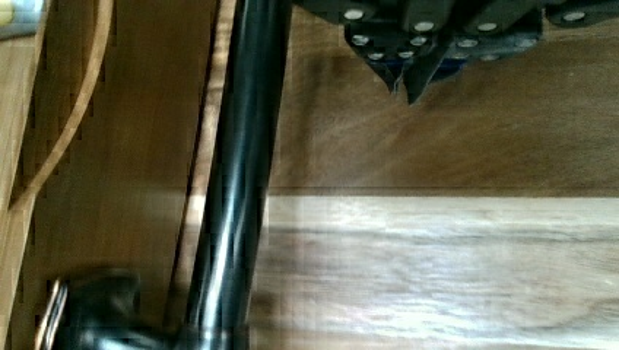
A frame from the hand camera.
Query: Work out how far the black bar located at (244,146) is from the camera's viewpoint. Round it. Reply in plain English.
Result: It's about 16 cm away.
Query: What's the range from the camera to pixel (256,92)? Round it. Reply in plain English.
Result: I'd say 16 cm.
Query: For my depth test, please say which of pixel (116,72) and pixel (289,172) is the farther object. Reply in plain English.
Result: Pixel (289,172) is deeper.
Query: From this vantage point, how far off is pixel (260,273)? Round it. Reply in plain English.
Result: Its depth is about 22 cm.
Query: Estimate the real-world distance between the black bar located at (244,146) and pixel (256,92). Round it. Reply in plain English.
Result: Somewhere around 2 cm.
